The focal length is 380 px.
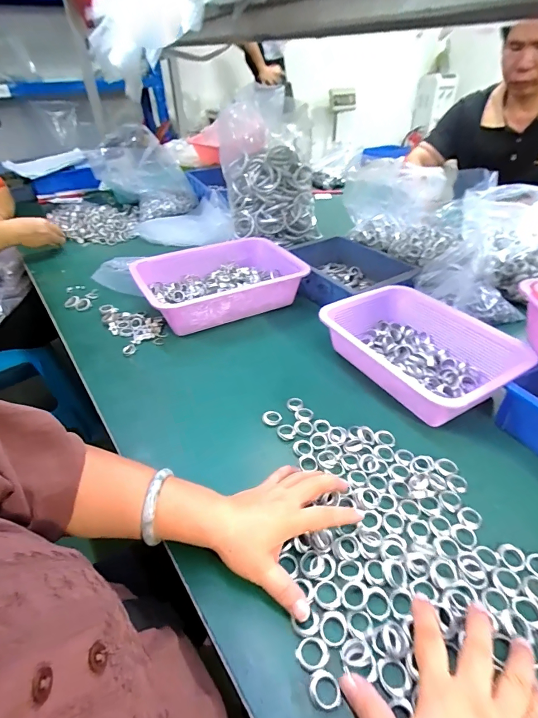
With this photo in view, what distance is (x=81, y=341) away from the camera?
66.4 cm

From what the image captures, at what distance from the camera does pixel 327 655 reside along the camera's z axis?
0.993ft

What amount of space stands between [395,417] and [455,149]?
1.080 m

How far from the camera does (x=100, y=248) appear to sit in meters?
1.017

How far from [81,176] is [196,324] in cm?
96.6

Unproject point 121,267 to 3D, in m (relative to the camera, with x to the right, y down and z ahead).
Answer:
(-0.327, -0.203, 0.845)

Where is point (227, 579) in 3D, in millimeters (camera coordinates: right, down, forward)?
(-37, 198, 343)

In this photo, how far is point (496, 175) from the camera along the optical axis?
66.6cm

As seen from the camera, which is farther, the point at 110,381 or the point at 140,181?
the point at 140,181

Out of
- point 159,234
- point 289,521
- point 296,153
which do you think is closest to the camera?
point 289,521

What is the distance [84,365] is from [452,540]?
0.558 m

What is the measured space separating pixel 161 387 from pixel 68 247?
638mm

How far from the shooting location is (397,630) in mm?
316

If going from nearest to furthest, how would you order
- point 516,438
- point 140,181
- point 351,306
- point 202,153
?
point 516,438 < point 351,306 < point 140,181 < point 202,153

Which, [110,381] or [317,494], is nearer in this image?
[317,494]

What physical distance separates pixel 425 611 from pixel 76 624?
25.4cm

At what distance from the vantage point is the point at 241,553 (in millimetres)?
335

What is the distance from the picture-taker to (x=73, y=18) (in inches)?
42.88

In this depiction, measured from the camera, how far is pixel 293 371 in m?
0.600

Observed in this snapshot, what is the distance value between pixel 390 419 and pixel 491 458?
0.126 metres

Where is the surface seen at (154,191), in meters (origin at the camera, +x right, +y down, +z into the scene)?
(-0.348, -0.508, 1.160)

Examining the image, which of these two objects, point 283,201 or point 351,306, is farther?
point 283,201

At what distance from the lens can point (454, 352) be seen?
1.959 ft
